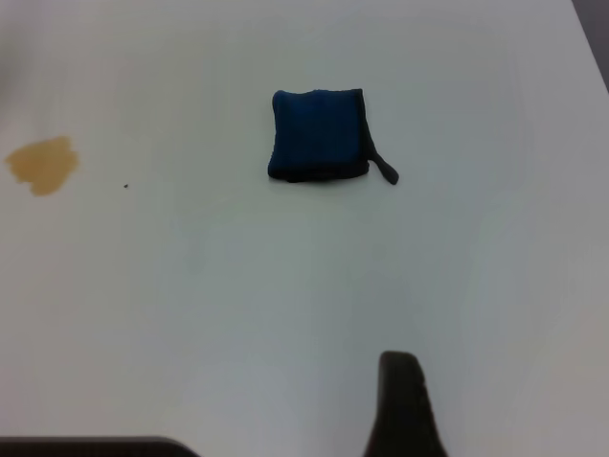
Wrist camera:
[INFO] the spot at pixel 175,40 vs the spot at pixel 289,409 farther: the spot at pixel 175,40
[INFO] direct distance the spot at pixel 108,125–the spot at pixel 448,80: 37.6 cm
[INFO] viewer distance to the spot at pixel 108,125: 62.7 cm
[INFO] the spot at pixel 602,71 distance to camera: 68.4 cm
